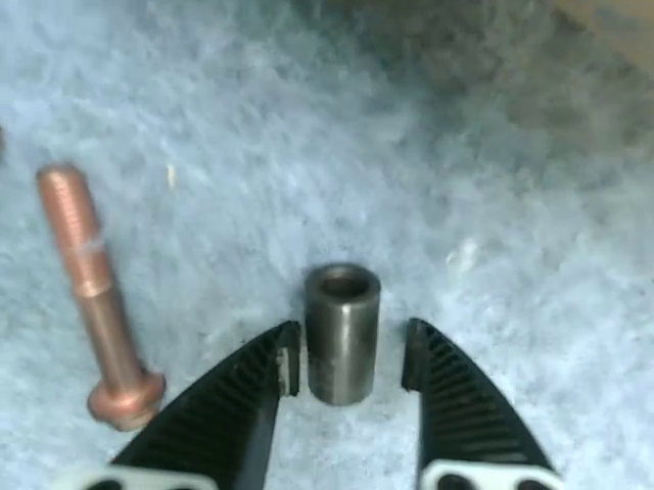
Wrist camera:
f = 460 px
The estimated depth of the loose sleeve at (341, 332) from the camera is 4 inches.
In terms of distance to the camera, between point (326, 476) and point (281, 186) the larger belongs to point (326, 476).
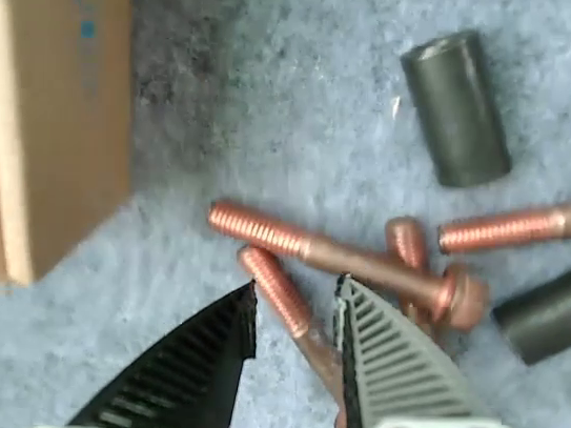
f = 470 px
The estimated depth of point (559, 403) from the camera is 6 inches.
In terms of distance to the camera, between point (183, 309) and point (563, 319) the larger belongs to point (183, 309).
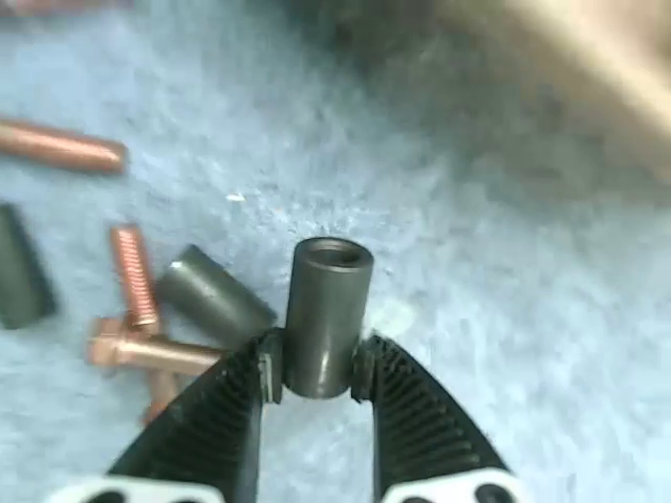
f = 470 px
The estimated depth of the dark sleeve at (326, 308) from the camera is 4 inches.
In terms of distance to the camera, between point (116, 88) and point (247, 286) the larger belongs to point (247, 286).
